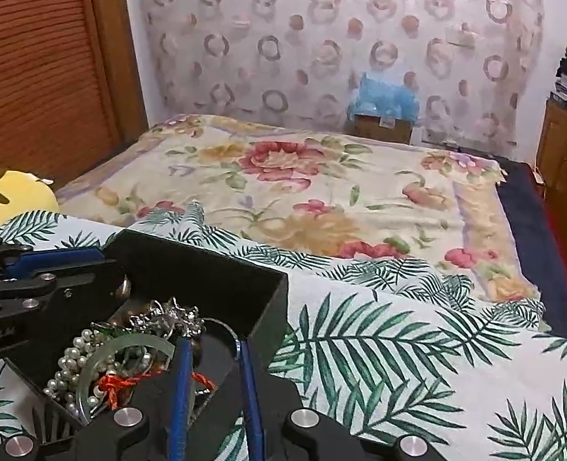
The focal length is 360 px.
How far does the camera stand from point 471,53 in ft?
5.048

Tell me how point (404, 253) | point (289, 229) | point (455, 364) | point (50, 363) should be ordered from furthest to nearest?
point (289, 229) > point (404, 253) > point (455, 364) > point (50, 363)

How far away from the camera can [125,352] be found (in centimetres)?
18.4

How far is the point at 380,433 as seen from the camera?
0.568 feet

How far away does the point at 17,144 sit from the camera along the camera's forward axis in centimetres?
80.9

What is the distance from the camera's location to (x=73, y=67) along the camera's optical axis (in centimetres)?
97.1

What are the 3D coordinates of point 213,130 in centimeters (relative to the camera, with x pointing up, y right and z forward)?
(38.6, -25.6, 131.1)

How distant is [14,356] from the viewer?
15.1 centimetres

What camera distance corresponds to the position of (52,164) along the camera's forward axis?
3.152ft

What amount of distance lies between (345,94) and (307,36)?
0.390 m

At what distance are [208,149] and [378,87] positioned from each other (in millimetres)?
1119

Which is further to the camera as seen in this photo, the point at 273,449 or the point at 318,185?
the point at 318,185

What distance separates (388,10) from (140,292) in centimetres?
192.9

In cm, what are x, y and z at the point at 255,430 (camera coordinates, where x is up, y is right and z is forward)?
(-4.6, -0.5, 7.3)

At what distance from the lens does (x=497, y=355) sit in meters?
0.209

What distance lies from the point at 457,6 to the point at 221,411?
2.051 meters

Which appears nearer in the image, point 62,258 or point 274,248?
point 62,258

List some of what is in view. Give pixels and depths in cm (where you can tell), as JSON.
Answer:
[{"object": "pale green bangle", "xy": [126, 352]}, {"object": "black open box", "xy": [218, 277], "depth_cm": 21.6}, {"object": "pearl strand", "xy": [68, 364]}]
